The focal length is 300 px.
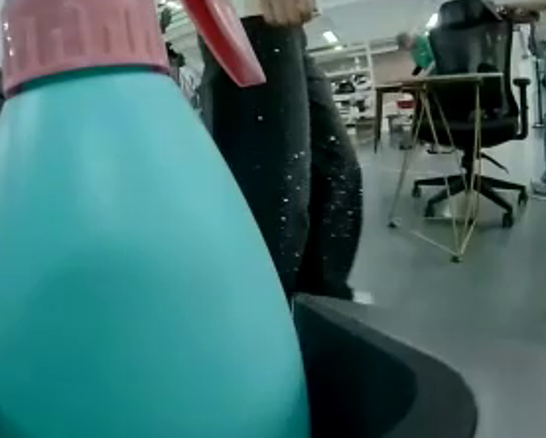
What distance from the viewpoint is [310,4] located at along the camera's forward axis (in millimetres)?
385

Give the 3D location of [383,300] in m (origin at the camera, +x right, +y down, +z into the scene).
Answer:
(0.358, 0.262, 1.012)

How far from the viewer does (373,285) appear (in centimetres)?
110.3

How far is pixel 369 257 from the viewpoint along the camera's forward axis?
128.4cm

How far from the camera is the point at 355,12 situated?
16.060ft

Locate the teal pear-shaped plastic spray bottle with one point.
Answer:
(140, 310)

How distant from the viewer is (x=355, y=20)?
16.748 ft

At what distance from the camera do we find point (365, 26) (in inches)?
205.73

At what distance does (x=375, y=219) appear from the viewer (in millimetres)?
1632

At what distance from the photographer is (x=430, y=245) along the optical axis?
131.6cm
